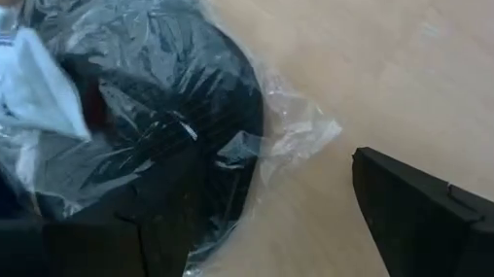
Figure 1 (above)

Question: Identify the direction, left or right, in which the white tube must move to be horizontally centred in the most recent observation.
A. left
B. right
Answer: B

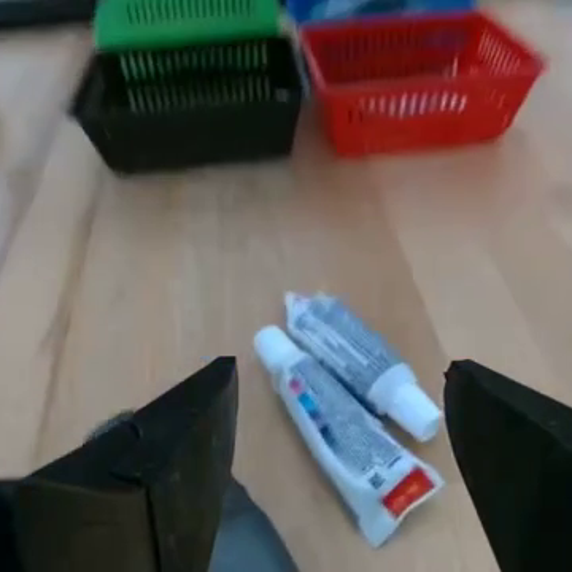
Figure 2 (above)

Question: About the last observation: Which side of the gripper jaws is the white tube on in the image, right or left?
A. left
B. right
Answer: B

